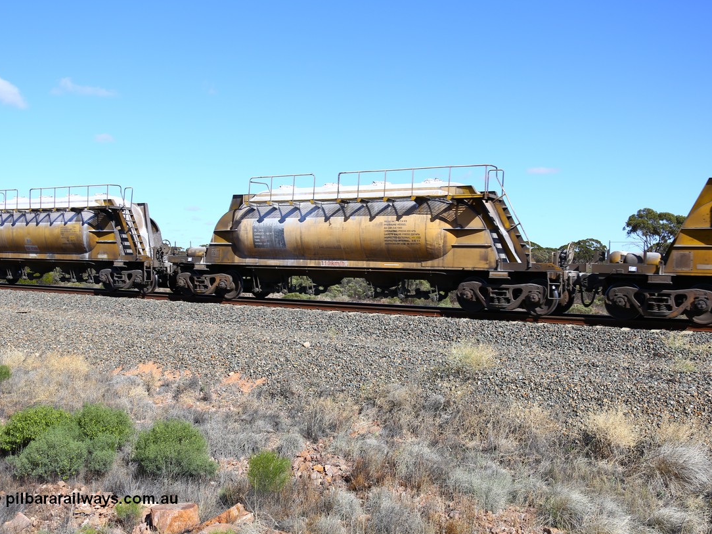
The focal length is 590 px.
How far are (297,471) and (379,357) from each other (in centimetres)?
372

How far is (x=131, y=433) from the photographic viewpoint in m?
7.40

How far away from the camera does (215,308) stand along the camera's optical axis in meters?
16.3

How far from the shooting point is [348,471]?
6.77 meters

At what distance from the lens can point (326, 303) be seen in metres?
17.6

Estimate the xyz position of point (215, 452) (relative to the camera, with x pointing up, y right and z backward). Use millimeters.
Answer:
(-2242, -1694, -7276)

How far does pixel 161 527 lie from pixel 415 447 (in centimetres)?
291

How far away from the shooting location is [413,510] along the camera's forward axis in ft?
18.6

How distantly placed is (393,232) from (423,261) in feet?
3.74

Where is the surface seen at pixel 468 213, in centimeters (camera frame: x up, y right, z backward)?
(141, 296, -1551)

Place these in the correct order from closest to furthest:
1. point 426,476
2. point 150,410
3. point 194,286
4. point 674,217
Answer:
point 426,476, point 150,410, point 194,286, point 674,217

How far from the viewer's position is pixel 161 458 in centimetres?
649

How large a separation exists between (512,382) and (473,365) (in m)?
0.74

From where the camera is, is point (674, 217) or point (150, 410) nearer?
point (150, 410)

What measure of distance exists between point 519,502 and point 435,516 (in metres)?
0.98

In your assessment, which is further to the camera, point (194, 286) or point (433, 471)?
point (194, 286)

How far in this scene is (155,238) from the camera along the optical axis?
23.8 m

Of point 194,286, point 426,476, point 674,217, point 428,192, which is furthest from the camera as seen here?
point 674,217

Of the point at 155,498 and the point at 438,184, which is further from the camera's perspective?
the point at 438,184

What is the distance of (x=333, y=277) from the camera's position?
18.0 m

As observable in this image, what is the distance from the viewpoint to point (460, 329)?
12208 millimetres

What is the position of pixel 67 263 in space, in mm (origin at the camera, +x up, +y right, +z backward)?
(133, -11546, -24185)

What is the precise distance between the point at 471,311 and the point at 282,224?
6226 mm
